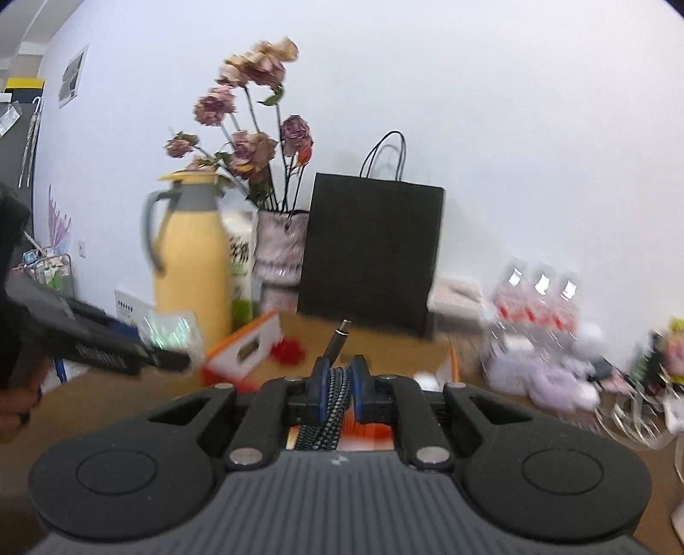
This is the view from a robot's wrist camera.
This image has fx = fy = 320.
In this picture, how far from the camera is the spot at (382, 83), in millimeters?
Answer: About 565 mm
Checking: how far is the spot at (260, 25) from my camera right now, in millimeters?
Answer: About 610 mm
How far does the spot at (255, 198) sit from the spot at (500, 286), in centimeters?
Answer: About 52.5 cm
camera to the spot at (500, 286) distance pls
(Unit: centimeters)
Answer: About 58.1 cm
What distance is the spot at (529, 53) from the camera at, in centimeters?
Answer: About 43.1 cm
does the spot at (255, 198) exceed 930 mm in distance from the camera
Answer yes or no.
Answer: No
